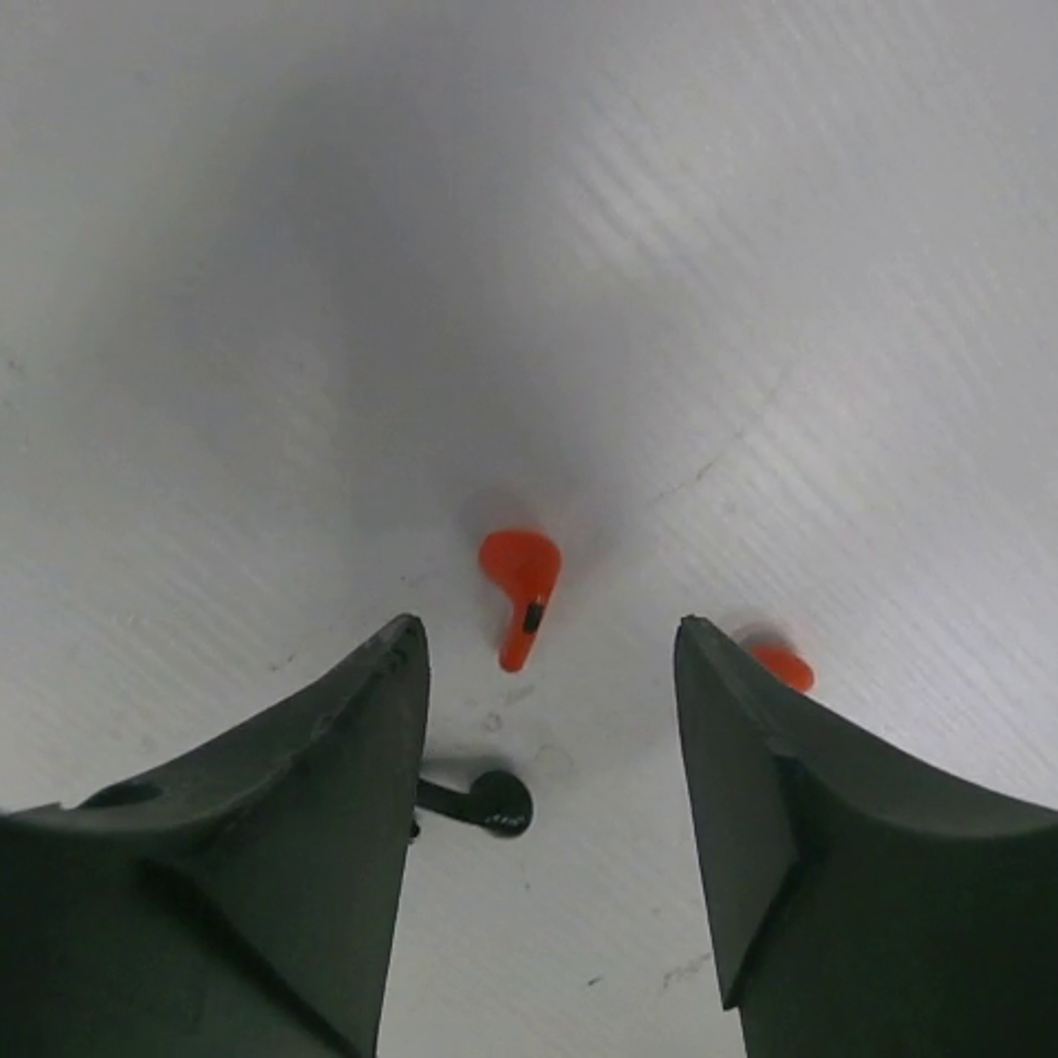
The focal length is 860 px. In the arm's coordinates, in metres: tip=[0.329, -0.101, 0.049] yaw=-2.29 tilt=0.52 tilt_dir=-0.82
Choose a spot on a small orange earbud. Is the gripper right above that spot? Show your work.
Small orange earbud: pixel (521, 560)
Spot straight below the gripper: (546, 579)
Gap right in the image ≈ -0.005 m
Gap up in the image ≈ 0.003 m
Image right, in the arm's axes = (cos(yaw), sin(yaw)) = (cos(-2.29), sin(-2.29)) = (-0.659, -0.752)
Image up, in the arm's axes = (-sin(yaw), cos(yaw)) = (0.752, -0.659)
Move = gap right × image right + gap up × image up = -0.005 × (-0.659, -0.752) + 0.003 × (0.752, -0.659) = (0.006, 0.002) m
New position = tip + move = (0.329, -0.101) + (0.006, 0.002) = (0.335, -0.099) m
Distance to move = √(0.006² + 0.002²) = 0.006 m
Lined up (within 0.02 m)? 0.006 < 0.02, so yes
